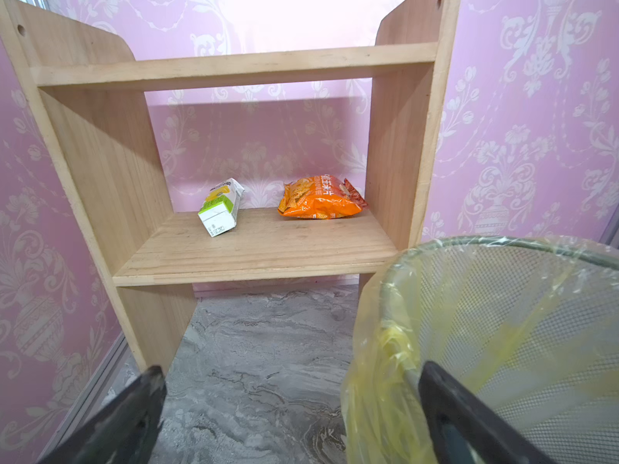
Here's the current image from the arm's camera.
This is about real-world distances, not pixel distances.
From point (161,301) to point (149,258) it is 5 in.
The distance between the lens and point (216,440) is 14 in.
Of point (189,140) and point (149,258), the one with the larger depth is point (189,140).
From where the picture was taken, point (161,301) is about 17 in away.
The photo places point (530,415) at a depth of 12 in.
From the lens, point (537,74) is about 21 in away.
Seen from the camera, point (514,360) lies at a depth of 11 in.
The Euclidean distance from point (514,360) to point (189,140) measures 23 in.
